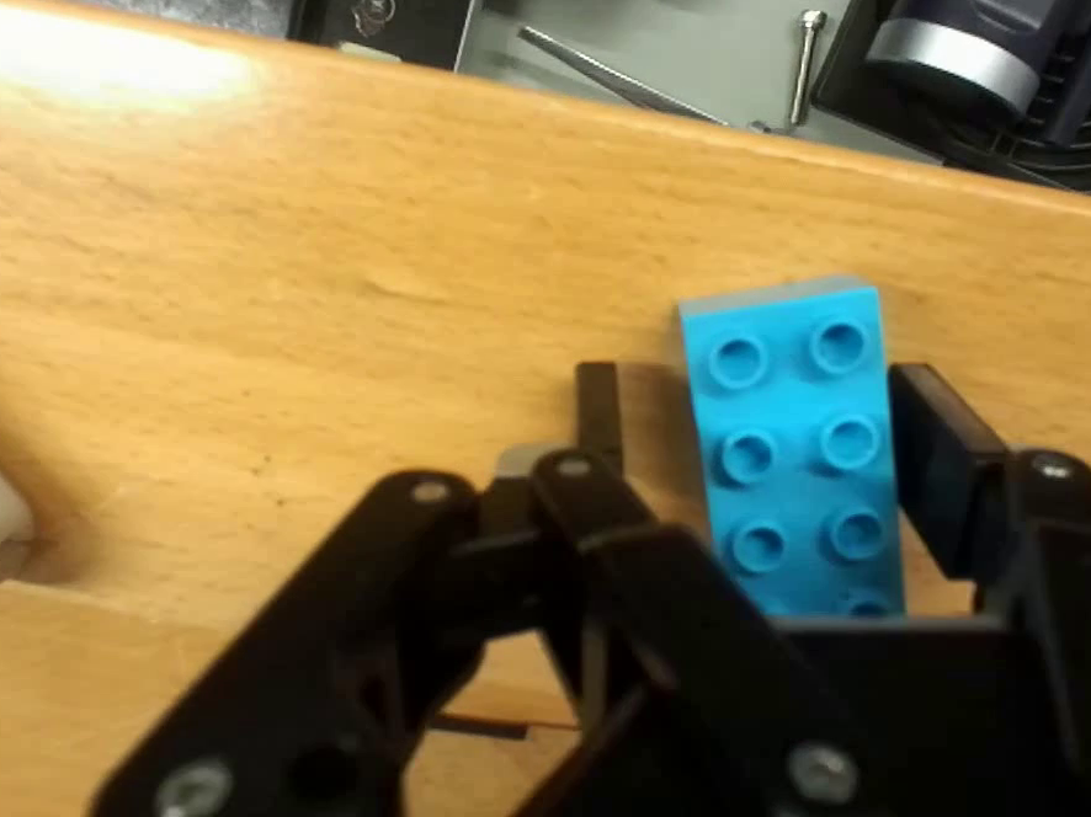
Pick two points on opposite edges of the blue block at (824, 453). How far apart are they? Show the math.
Physical span ≈ 3.3 cm
Edges: (702, 471), (891, 444)
Span in the image = √((891 - 702)² + (471 - 444)²) = 191 px
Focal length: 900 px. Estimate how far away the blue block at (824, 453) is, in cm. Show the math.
Distance = focal length × physical span / span in the image = 900 × 3.3 / 191 = 15.5 cm
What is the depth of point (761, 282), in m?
0.175
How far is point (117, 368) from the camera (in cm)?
18.4
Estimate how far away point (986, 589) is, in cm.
12.7
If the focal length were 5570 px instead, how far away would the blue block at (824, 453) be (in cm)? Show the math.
Distance = focal length × physical span / span in the image = 5570 × 3.3 / 191 = 96.2 cm
